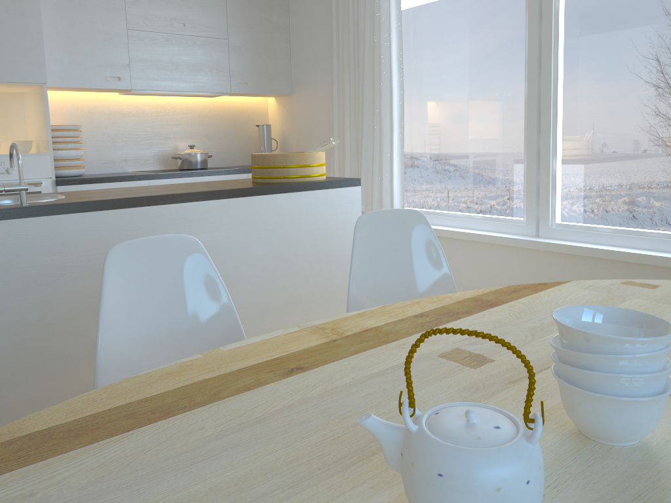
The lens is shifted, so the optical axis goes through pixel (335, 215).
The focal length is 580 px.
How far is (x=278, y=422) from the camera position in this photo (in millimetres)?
852

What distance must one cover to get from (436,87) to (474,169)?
2.06ft

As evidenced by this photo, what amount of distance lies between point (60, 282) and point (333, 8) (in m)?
3.09

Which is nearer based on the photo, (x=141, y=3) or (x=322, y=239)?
(x=322, y=239)

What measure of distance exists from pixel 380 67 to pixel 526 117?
1120 millimetres

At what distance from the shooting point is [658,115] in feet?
9.35

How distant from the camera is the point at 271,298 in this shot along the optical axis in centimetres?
262

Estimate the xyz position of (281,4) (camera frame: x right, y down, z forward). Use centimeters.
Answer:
(-45, -177, 488)

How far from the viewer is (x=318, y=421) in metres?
0.85

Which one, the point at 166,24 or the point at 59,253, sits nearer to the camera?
the point at 59,253

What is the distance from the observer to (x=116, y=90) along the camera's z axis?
418 cm

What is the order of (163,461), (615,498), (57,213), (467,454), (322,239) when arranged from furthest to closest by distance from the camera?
(322,239) → (57,213) → (163,461) → (615,498) → (467,454)

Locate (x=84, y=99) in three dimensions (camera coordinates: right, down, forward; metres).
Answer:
(-1.86, -0.86, 4.31)

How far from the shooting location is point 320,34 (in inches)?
183

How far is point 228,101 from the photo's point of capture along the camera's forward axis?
506 cm

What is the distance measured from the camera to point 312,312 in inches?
109

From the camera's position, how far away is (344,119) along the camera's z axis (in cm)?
437

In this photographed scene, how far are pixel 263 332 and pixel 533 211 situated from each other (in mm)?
1771

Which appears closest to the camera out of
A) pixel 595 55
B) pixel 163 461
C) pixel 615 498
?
pixel 615 498

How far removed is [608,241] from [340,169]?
2065 millimetres

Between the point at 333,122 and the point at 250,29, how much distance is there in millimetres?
1057

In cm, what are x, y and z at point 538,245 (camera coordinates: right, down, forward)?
(115, 17, 327)

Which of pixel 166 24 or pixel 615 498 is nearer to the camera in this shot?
pixel 615 498
